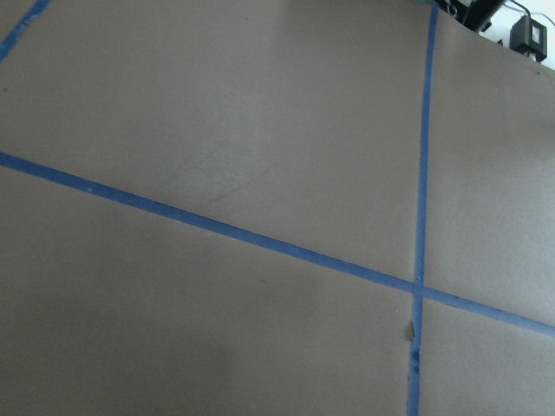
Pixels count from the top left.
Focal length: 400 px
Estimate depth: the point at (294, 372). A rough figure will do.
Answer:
30 centimeters from the camera.
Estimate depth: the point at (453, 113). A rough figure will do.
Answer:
48 centimeters from the camera.
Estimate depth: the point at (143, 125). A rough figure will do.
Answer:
34 centimeters from the camera.
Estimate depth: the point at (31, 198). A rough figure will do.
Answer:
29 centimeters from the camera.
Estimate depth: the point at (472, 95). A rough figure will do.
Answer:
51 centimeters from the camera.
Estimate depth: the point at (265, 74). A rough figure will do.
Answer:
41 centimeters from the camera.
